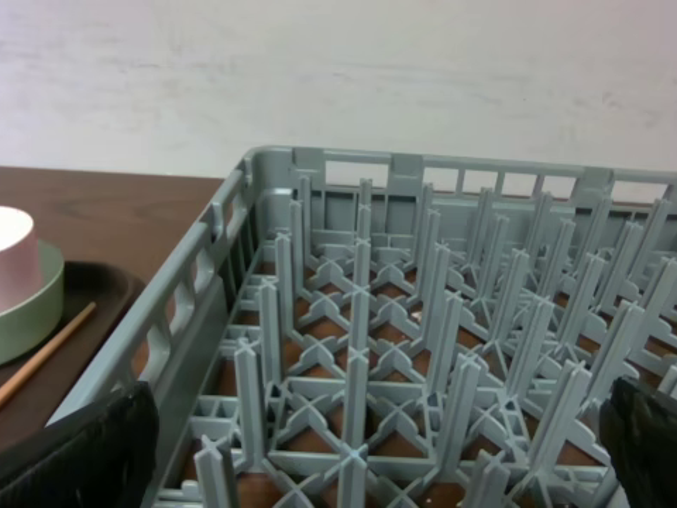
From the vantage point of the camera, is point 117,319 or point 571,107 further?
point 571,107

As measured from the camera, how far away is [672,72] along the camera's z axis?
0.514m

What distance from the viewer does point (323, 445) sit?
26.6 centimetres

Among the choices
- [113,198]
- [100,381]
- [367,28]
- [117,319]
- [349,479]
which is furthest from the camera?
[113,198]

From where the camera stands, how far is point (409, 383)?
29.7 centimetres

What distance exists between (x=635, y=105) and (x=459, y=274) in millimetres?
347

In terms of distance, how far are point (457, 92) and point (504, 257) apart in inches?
8.92

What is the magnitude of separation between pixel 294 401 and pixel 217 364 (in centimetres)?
6.1

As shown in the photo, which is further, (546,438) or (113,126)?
(113,126)

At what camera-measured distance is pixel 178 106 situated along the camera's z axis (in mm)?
588

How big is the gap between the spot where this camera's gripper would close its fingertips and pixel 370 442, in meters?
0.184

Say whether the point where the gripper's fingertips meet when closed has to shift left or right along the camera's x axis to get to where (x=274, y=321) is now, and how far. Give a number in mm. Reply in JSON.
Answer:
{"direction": "left", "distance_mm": 46}

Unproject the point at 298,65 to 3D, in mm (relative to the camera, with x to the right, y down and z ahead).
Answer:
(-47, -226, 553)

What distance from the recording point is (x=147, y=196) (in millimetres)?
574

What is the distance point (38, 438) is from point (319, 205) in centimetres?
39.4

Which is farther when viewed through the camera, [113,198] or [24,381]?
[113,198]

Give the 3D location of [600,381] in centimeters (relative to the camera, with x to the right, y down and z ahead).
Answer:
(16.8, 8.2, 28.1)

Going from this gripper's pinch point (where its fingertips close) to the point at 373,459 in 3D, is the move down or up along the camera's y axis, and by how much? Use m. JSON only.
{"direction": "down", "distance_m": 0.079}

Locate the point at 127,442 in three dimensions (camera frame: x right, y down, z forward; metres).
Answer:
(-0.040, 0.036, 0.089)

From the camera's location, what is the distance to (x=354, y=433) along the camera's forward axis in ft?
0.849

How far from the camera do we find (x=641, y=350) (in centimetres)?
33.7

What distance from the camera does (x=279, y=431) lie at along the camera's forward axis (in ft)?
0.879

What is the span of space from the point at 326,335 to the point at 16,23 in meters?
0.530

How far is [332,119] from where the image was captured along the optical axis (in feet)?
1.902

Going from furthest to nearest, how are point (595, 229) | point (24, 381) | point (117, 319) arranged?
point (595, 229) → point (117, 319) → point (24, 381)

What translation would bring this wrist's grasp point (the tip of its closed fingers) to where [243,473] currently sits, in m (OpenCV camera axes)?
(-0.058, 0.084, 0.156)

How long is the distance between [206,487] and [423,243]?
0.889ft
